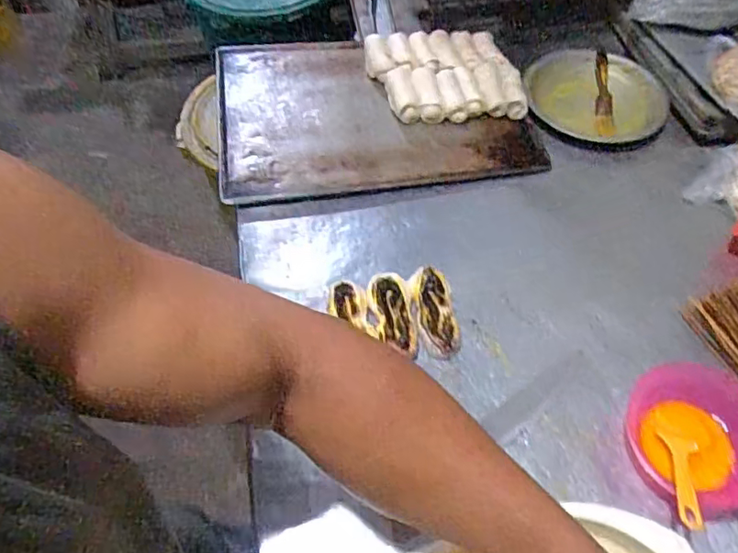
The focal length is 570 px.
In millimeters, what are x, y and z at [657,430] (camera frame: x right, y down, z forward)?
(290, 155, 547)

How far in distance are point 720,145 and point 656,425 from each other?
45.1 centimetres

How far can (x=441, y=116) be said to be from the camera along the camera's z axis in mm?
830

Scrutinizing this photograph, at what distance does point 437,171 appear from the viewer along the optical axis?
783 millimetres

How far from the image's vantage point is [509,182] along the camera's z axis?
30.77 inches

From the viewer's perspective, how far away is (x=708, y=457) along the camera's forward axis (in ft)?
1.724

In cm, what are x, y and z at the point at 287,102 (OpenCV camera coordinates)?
(-12.2, -26.6, 87.6)

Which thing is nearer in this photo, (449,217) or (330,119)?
(449,217)

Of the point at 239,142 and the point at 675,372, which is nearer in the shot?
the point at 675,372

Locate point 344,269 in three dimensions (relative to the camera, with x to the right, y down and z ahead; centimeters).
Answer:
(-2.9, -0.9, 71.0)

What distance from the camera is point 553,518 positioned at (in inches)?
13.86

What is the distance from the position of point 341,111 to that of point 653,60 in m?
0.501

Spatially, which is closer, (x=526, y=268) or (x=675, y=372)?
(x=675, y=372)

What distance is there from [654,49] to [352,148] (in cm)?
51.5

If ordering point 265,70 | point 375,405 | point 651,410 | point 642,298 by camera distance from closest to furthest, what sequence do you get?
1. point 375,405
2. point 651,410
3. point 642,298
4. point 265,70

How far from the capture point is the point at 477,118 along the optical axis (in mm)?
832

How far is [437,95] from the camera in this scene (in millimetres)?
833

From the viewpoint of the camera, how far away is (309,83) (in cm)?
89.7

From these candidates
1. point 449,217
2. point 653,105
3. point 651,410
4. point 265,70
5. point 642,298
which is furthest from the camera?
point 265,70

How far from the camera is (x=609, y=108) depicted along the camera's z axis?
832 mm

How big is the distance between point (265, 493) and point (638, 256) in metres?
0.517

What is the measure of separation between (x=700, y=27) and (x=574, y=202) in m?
0.363

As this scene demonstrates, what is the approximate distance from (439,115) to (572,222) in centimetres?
25.4
